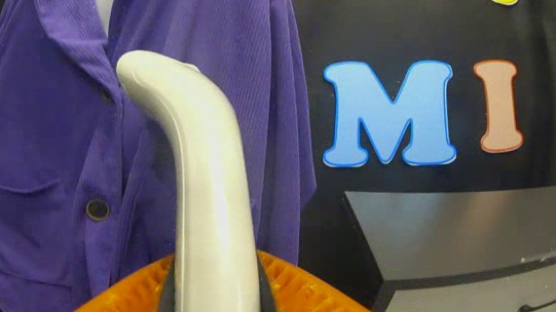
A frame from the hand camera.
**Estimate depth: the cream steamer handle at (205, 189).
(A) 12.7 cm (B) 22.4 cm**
A

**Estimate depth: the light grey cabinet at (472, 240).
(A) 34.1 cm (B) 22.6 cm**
A

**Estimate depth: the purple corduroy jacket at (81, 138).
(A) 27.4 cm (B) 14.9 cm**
A

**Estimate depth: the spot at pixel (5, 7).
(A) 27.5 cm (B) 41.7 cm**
A

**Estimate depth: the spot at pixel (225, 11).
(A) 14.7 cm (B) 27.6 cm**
B

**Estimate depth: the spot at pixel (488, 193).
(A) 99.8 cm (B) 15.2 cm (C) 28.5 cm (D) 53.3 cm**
D

